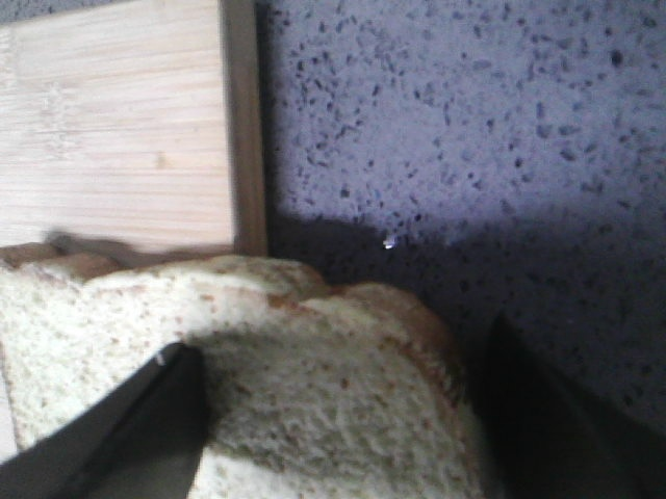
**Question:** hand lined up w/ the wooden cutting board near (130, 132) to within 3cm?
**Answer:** No

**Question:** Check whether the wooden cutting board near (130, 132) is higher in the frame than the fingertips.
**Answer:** Yes

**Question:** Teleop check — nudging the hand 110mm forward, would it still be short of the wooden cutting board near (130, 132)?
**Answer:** No

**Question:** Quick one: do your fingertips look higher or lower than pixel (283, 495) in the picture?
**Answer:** Higher

